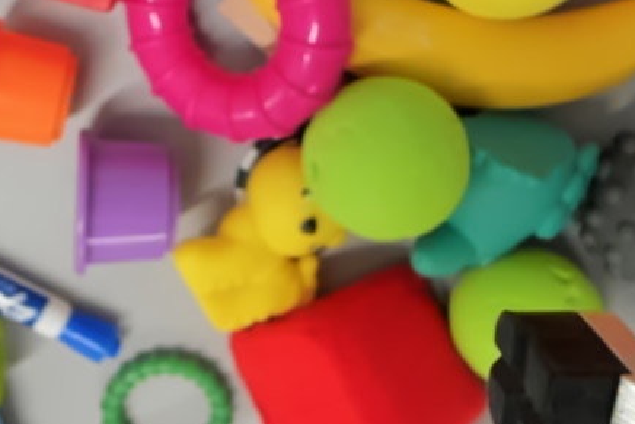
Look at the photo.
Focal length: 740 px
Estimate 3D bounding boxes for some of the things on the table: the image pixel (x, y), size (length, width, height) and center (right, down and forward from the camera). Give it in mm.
purple cup: [127, 195], [49, 38, 56], [-75, -10, 295] mm

